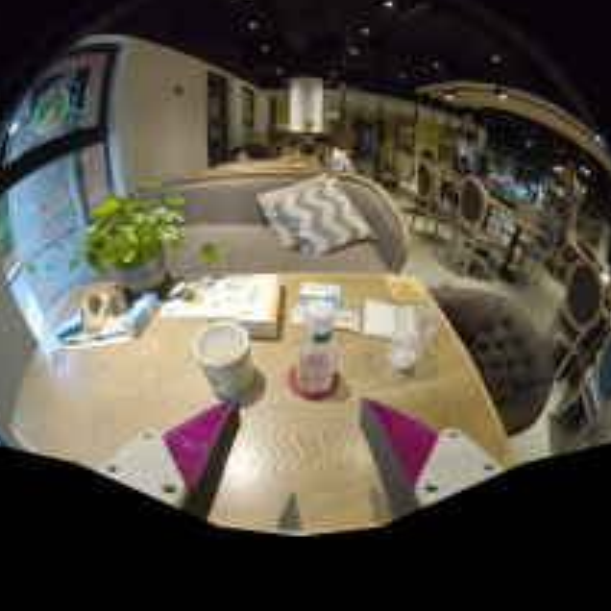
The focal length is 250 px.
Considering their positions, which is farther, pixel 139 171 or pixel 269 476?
pixel 139 171

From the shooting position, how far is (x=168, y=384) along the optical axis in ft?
1.287

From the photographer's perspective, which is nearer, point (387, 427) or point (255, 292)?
point (387, 427)

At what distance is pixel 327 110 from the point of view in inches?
177.53

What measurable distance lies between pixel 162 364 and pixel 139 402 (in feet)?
0.308

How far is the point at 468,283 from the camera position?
2.054 m

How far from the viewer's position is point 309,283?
61.2 centimetres

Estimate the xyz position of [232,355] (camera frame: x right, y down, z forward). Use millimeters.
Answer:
(-126, 86, 415)

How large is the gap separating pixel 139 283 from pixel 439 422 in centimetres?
71.9

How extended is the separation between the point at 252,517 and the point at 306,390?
0.742 feet

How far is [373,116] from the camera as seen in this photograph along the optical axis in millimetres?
4499

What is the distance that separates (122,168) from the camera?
4.158ft

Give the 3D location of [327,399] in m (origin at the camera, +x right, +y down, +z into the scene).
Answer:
(0.036, 0.155, 0.397)

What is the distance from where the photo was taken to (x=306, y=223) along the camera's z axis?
1205mm

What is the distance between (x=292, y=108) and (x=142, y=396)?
5307 millimetres

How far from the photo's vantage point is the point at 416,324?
1.302ft

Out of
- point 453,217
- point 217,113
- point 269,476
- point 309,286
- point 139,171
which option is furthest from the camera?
point 217,113

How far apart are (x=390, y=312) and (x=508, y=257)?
9.280 feet

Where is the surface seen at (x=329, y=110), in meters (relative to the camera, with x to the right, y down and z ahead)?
(0.595, -4.509, 4.508)

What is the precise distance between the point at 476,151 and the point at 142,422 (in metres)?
6.957

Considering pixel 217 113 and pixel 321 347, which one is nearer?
pixel 321 347

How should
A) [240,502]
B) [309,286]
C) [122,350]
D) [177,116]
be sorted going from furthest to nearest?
1. [177,116]
2. [309,286]
3. [122,350]
4. [240,502]

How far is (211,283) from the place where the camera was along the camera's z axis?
0.636 metres
